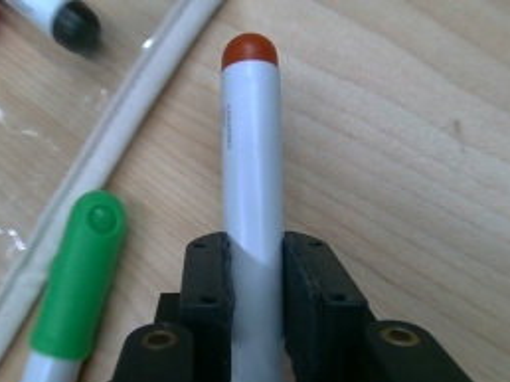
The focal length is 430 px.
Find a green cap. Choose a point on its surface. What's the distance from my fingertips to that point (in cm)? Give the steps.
Where the fingertips would meet: at (252, 262), depth ~ 11.2 cm
Green cap: at (84, 264), depth ~ 11.9 cm
Forward = object depth - fingertip depth = 11.9 - 11.2 = 0.7 cm
Right of the fingertips ~ -4.6 cm
Down from the fingertips ~ 0.1 cm
Straight-line distance = sqrt(forward**2 + right**2 + down**2) = sqrt(0.7**2 + (-4.6)**2 + 0.1**2) = 4.7 cm
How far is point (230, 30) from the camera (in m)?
0.14
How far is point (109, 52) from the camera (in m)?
0.14
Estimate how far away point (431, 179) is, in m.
0.12
